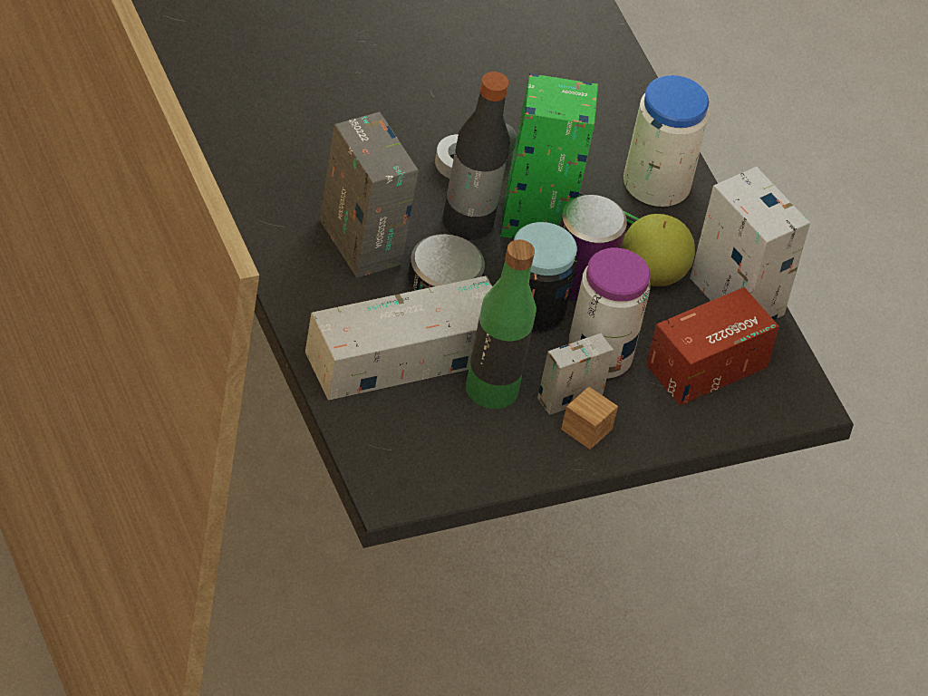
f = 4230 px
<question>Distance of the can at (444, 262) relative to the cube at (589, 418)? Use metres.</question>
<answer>Best guess: 0.27 m.</answer>
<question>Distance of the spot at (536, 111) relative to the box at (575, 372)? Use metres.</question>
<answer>Best guess: 0.30 m.</answer>
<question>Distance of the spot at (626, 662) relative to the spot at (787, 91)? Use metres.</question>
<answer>Best guess: 1.08 m.</answer>
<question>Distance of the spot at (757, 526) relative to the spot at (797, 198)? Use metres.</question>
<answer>Best guess: 0.61 m.</answer>
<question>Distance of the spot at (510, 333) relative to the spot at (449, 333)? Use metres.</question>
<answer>Best guess: 0.10 m.</answer>
